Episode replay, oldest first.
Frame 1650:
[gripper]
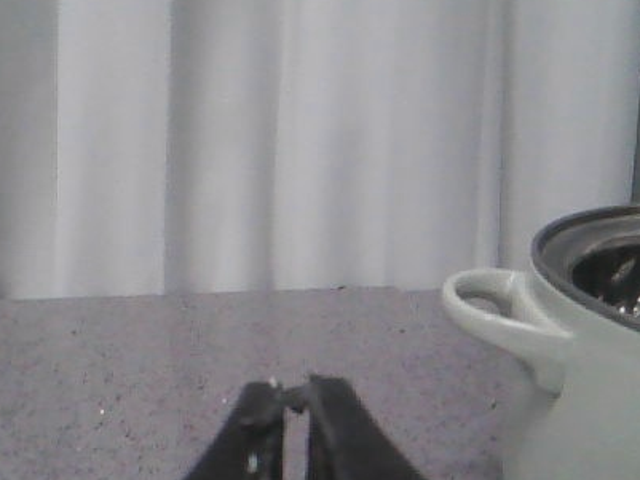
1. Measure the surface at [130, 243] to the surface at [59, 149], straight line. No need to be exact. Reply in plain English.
The distance of the surface at [130, 243] from the surface at [59, 149] is about 0.10 meters.
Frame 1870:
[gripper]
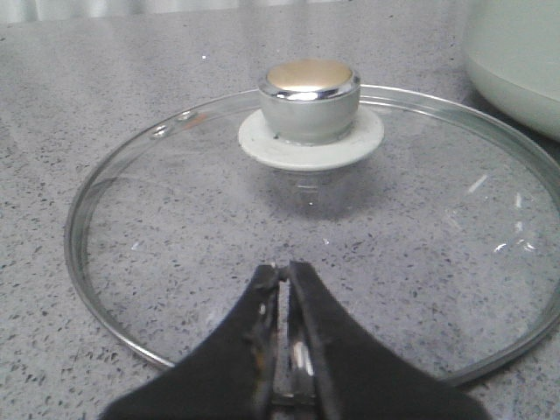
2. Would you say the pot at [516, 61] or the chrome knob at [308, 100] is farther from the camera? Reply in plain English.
Comparing the chrome knob at [308, 100] and the pot at [516, 61], the more distant object is the pot.
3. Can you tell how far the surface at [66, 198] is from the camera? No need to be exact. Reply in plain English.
The distance from the camera to the surface at [66, 198] is 0.24 meters.
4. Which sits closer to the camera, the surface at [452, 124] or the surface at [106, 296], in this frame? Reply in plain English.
Comparing the surface at [452, 124] with the surface at [106, 296], the nearer to the camera is the surface at [106, 296].
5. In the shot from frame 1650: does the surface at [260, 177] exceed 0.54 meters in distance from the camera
Yes
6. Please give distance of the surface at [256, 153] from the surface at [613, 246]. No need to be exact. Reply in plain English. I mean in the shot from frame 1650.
The distance of the surface at [256, 153] from the surface at [613, 246] is about 0.35 meters.
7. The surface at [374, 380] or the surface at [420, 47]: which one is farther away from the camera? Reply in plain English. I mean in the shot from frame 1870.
Between the surface at [374, 380] and the surface at [420, 47], the object deeper in the scene is the surface at [420, 47].
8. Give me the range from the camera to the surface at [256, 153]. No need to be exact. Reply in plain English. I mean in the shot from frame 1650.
The surface at [256, 153] lies at roughly 0.67 meters from the camera.
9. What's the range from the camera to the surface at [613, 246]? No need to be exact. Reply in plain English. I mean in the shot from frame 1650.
The distance from the camera to the surface at [613, 246] is 0.39 meters.
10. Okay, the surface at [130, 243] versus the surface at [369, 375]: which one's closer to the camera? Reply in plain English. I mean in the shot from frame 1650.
Comparing the surface at [130, 243] with the surface at [369, 375], the nearer to the camera is the surface at [369, 375].
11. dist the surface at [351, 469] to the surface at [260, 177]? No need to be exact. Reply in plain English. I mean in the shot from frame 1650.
The vector from the surface at [351, 469] to the surface at [260, 177] has a length of 0.60 meters.
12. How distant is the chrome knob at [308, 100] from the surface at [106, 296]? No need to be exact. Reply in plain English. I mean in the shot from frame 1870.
As the crow flies, the surface at [106, 296] to the chrome knob at [308, 100] is 0.12 meters.
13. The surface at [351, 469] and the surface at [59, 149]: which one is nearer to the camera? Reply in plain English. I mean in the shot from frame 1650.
Of the surface at [351, 469] and the surface at [59, 149], the lower depth value goes to the surface at [351, 469].
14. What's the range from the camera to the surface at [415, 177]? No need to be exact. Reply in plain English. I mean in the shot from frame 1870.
Seen from the camera, the surface at [415, 177] lies at a depth of 0.23 meters.
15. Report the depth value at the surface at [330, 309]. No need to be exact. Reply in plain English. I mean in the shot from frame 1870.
The estimated depth of the surface at [330, 309] from the camera is 0.09 meters.
